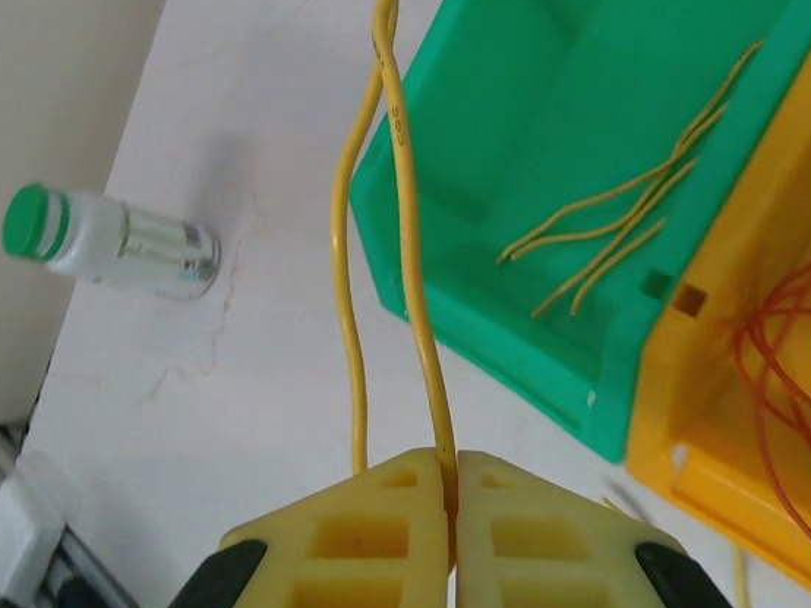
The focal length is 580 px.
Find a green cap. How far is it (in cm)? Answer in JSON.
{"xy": [28, 213], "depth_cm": 29.3}
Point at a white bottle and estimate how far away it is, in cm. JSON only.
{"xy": [87, 238], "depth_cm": 30.2}
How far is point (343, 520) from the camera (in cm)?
7.1
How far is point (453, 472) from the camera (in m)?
0.082
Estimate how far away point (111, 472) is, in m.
0.395
